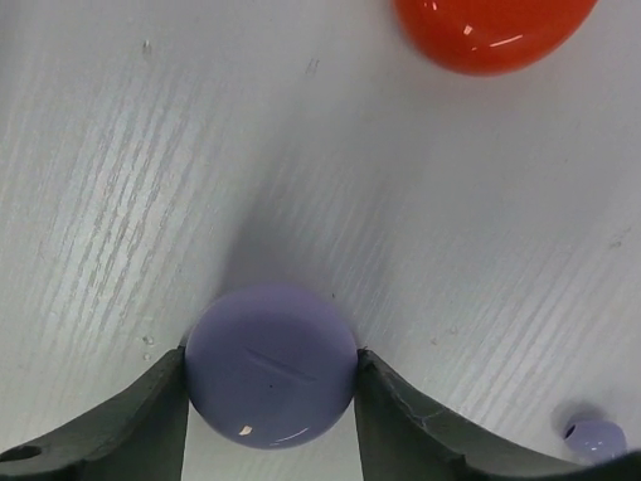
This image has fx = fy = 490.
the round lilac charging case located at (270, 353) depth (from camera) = 0.130m.
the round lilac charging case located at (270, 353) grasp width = 0.046m.
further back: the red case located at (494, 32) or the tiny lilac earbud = The tiny lilac earbud.
